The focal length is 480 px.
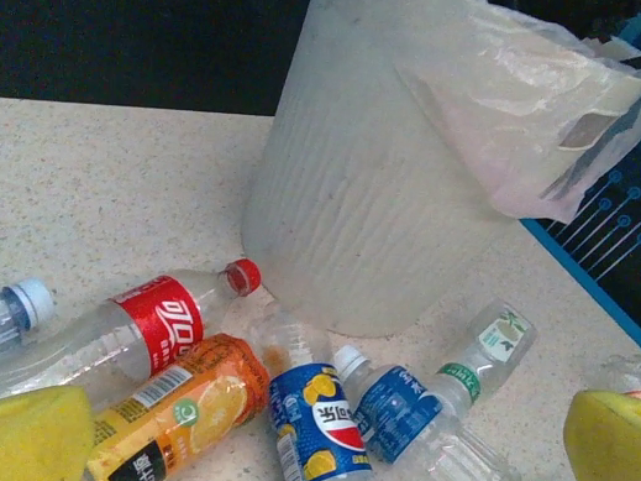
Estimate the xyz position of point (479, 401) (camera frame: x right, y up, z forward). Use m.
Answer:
(0.143, -0.144, 0.431)

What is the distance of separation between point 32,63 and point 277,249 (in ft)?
1.09

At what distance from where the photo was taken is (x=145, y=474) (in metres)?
0.26

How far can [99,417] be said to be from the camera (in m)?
0.27

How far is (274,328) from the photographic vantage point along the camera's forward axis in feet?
1.24

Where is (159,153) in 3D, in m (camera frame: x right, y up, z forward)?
(-0.181, 0.098, 0.541)

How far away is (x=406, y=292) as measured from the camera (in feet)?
1.36

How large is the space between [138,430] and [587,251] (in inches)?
28.37

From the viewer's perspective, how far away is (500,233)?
0.38 m

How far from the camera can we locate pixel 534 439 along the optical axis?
1.492 feet

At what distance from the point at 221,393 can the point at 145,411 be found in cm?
4.7

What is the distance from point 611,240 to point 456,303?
33.8 centimetres

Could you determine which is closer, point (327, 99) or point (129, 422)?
point (129, 422)

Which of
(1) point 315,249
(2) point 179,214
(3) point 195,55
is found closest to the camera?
(1) point 315,249

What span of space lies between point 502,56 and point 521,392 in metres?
0.37

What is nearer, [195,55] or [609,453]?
[609,453]

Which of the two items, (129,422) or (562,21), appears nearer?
(129,422)

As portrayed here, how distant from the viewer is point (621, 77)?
0.910ft

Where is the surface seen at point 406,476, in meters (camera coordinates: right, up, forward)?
(0.064, -0.174, 0.353)

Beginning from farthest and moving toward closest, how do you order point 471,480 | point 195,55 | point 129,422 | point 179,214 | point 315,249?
1. point 195,55
2. point 179,214
3. point 315,249
4. point 471,480
5. point 129,422

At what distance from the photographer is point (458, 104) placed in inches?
11.03

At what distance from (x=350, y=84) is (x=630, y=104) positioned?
178 mm

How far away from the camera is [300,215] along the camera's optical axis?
40.0 cm
